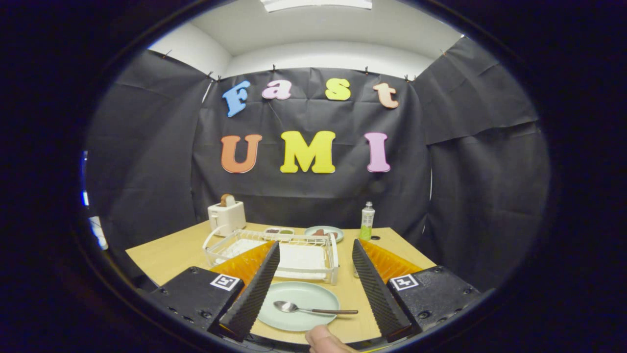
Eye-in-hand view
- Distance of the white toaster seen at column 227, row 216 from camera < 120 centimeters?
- yes
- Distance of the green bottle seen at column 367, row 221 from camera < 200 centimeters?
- yes
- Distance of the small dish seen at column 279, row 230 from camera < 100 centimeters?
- yes
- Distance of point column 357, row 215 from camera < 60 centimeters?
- no
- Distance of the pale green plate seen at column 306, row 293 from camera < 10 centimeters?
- no
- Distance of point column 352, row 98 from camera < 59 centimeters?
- no
